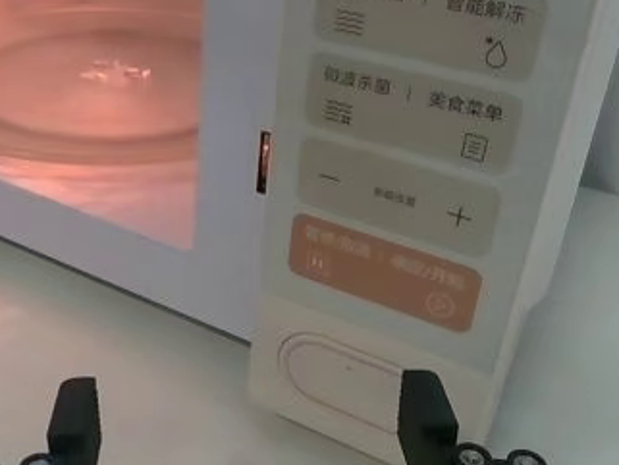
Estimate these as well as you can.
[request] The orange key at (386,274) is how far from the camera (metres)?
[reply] roughly 0.24 metres
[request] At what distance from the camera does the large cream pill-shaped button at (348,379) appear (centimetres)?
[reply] roughly 26 centimetres
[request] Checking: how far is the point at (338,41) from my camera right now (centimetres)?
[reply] roughly 21 centimetres
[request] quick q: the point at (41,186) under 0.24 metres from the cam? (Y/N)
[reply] N
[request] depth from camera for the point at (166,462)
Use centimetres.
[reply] roughly 28 centimetres
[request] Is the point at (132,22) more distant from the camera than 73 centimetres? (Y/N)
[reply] N
